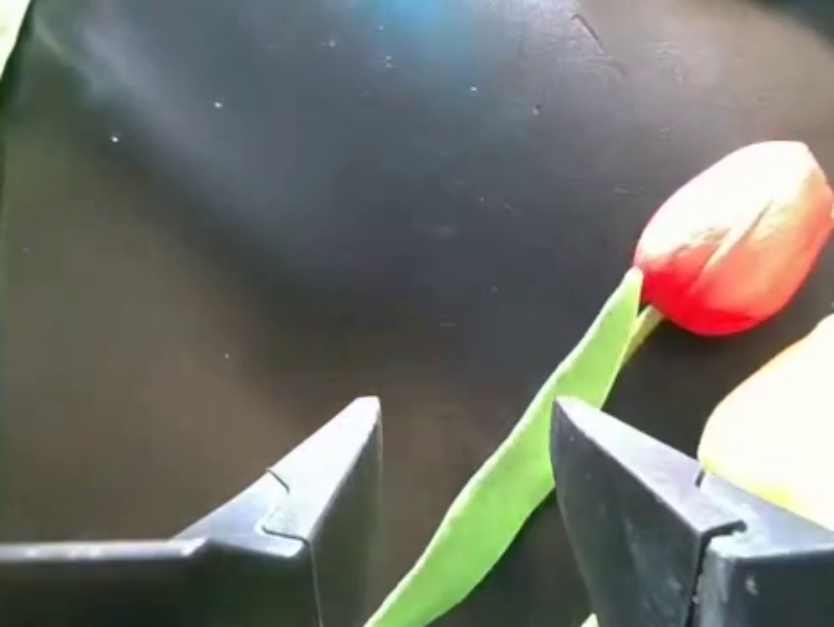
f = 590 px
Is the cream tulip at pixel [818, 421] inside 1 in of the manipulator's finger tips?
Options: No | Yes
No
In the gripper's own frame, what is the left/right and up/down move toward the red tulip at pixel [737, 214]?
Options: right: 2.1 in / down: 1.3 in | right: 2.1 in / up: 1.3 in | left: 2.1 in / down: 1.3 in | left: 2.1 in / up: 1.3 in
right: 2.1 in / up: 1.3 in
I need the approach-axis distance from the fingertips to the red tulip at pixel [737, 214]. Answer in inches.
0.9 in.
